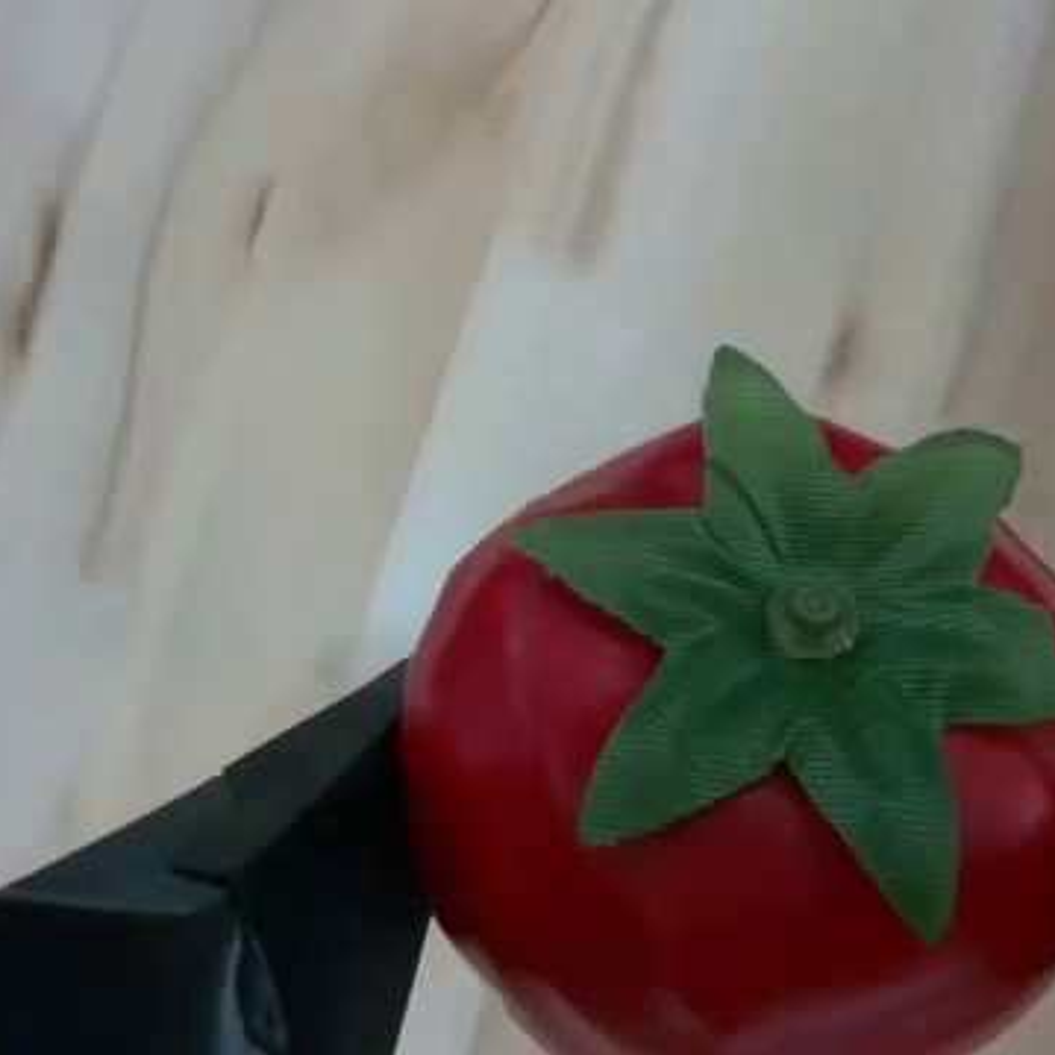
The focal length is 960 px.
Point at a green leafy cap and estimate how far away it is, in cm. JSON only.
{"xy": [753, 762], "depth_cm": 6.7}
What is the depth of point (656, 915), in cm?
6.7
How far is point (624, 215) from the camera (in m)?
0.19
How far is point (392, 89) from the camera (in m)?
0.19
